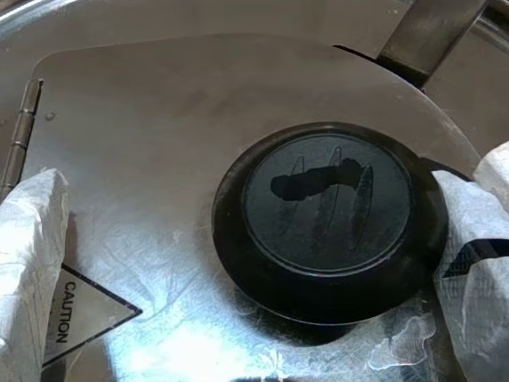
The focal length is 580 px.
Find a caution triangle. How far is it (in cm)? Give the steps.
Position in the image: (83, 311)
Edge pixels: (59, 360), (102, 287)
Apparent size = √((102 − 59)² + (360 − 287)²) = 85 px
True size ≈ 1.7 cm
Distance = focal length × true size / apparent size = 580 × 1.7 / 85 = 11.6 cm
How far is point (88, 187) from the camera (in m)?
0.134
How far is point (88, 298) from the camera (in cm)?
12.1
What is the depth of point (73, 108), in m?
0.147
